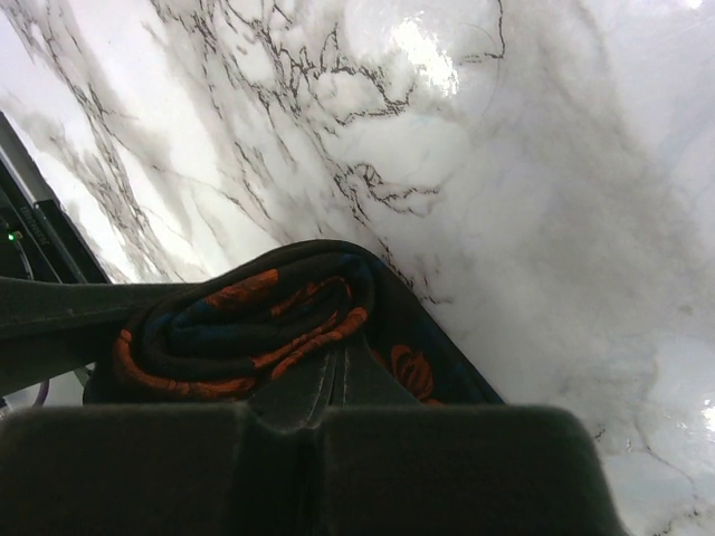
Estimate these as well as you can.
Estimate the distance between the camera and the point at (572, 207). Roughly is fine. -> 0.10 metres
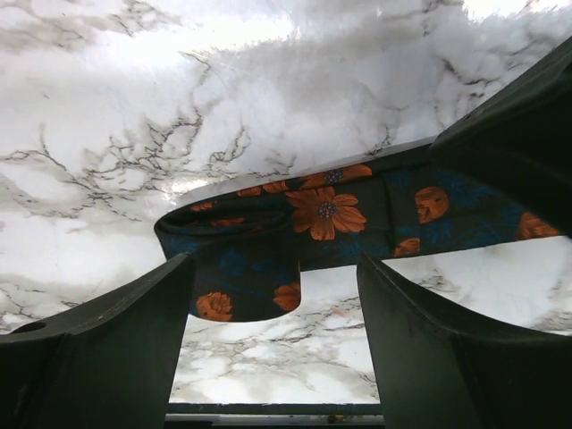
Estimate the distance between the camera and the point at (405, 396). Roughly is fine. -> 0.09 metres
